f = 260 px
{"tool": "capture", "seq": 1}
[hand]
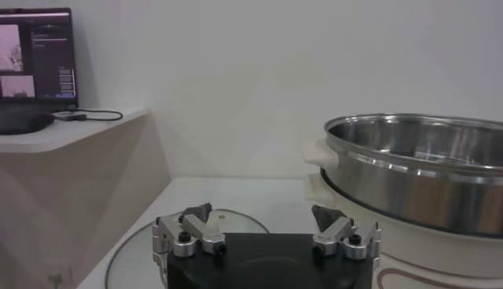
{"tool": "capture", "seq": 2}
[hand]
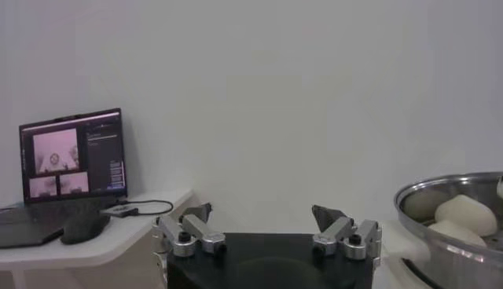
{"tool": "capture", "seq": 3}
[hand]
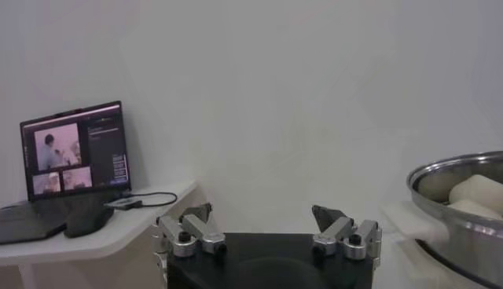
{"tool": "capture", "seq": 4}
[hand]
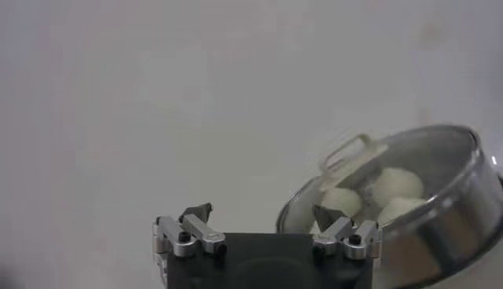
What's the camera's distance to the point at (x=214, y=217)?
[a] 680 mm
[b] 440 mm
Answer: [a] 680 mm
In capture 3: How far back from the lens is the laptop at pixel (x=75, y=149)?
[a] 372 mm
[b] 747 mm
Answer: [b] 747 mm
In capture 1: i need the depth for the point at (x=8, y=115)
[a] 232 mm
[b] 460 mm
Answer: [b] 460 mm
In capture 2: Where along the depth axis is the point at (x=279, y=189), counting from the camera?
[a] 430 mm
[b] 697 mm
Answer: [b] 697 mm
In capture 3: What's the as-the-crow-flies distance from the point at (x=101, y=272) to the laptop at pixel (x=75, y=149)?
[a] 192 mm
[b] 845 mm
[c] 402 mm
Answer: [c] 402 mm
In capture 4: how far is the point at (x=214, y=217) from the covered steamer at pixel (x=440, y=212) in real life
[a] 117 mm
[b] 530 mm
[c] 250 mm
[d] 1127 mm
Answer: [b] 530 mm
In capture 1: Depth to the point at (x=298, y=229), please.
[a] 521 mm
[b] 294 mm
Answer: [a] 521 mm
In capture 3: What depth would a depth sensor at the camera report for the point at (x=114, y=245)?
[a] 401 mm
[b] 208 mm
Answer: [a] 401 mm
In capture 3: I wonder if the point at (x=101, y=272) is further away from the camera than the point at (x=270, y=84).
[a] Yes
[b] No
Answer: [a] Yes
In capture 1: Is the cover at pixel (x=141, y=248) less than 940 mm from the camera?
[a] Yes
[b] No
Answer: [a] Yes
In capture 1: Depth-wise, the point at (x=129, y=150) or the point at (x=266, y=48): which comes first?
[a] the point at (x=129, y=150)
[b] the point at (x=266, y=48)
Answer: [b] the point at (x=266, y=48)
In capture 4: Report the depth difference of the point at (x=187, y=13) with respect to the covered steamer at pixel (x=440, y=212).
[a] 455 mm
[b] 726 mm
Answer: [a] 455 mm
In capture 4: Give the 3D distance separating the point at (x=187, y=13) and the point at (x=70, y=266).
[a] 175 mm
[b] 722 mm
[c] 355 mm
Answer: [b] 722 mm
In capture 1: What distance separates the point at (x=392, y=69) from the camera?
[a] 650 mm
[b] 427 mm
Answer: [a] 650 mm
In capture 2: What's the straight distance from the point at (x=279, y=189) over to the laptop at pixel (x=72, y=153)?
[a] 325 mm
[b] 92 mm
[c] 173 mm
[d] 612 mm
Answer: [d] 612 mm
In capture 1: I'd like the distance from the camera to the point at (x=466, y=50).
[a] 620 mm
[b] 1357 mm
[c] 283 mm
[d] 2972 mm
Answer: [a] 620 mm
